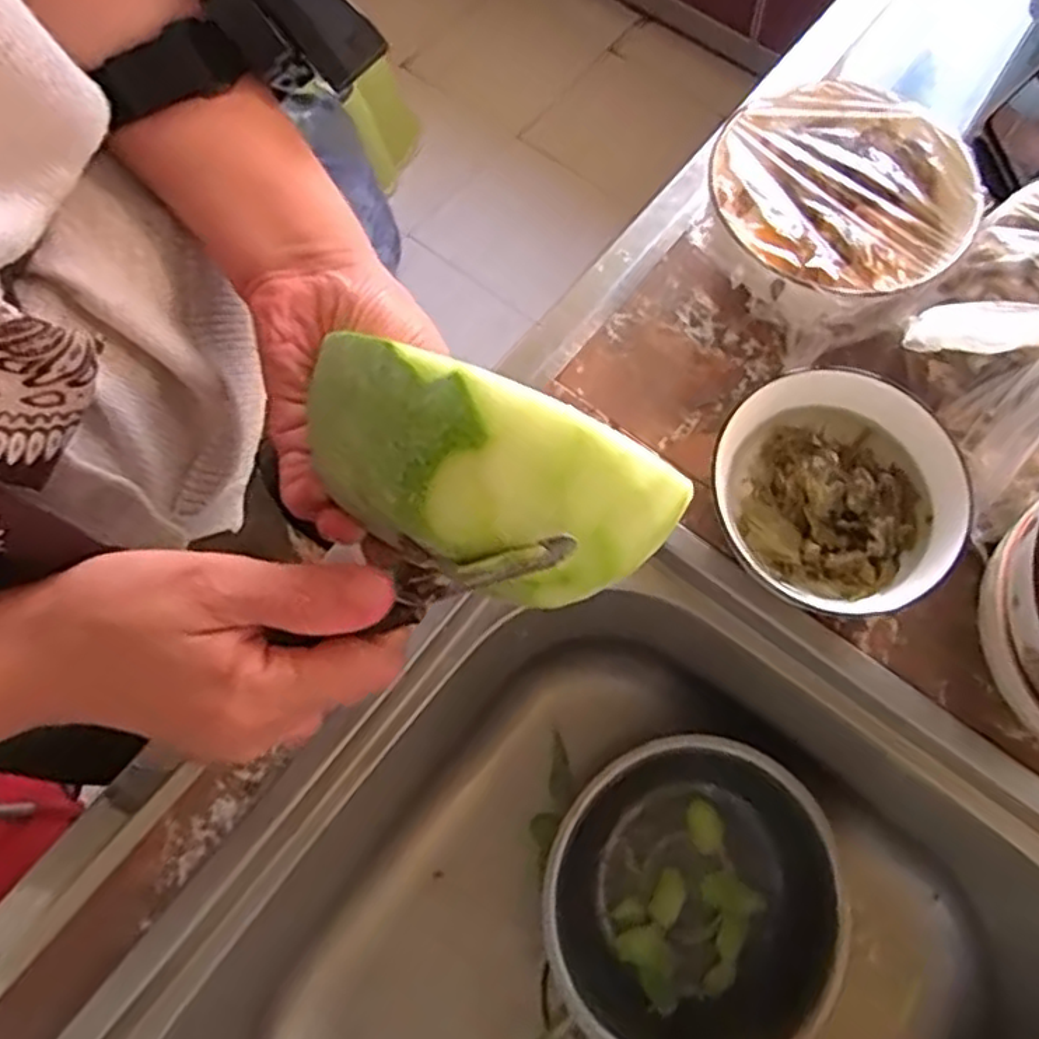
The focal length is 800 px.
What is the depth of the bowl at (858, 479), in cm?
41.3
